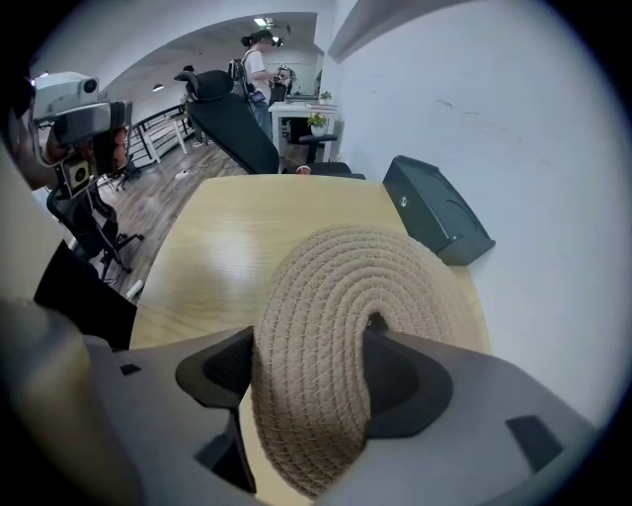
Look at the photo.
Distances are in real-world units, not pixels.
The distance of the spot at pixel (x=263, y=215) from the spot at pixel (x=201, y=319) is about 7.5 inches.
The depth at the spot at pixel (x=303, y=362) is 2.8 inches.
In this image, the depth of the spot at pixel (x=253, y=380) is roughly 2.7 inches.
